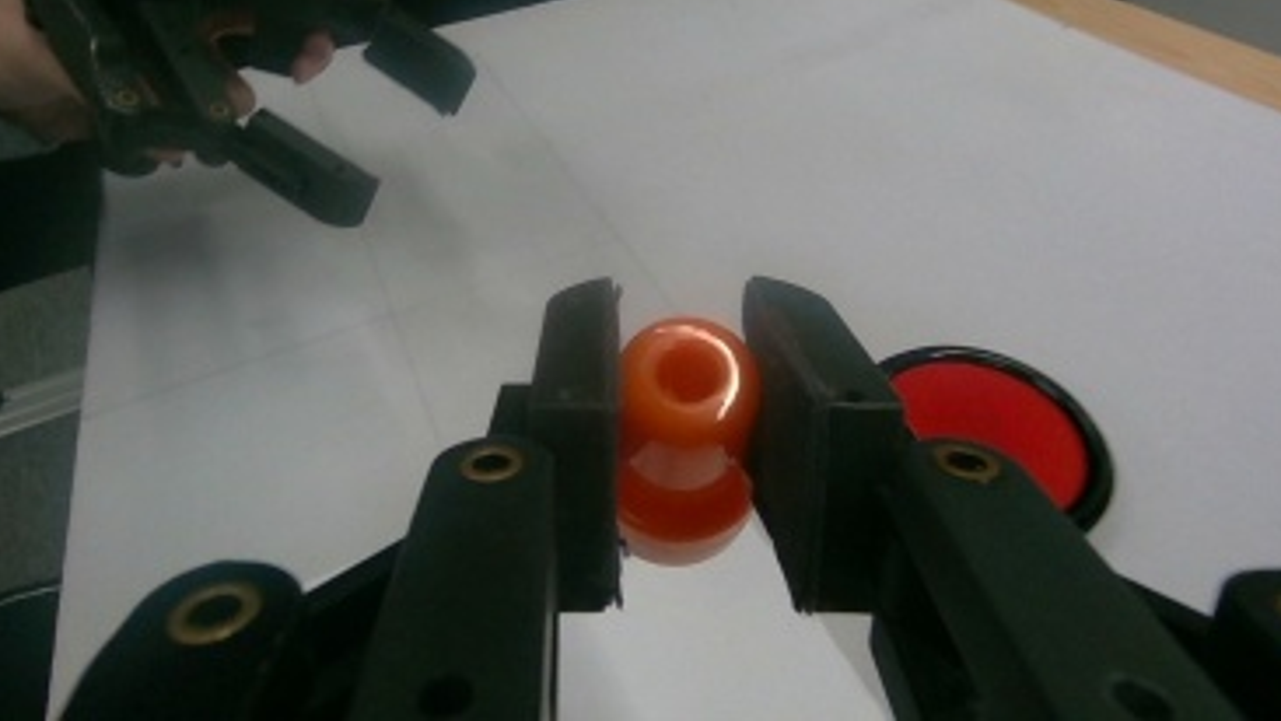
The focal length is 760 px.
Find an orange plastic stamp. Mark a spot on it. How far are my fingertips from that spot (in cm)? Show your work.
Where the fingertips would meet: pixel (674, 344), depth ≈ 11.2 cm
Orange plastic stamp: pixel (691, 379), depth ≈ 9.2 cm
Forward = object depth − fingertip depth = 9.2 − 11.2 = -2.0 cm
Right of the fingertips ≈ 0.0 cm
Down from the fingertips ≈ 0.3 cm
Straight-line distance = √(forward² + right² + down²) = √((-2.0)² + 0.0² + 0.3²) = 2.0 cm
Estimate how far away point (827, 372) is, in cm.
7.7
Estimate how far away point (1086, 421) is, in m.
0.207
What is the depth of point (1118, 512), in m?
0.202
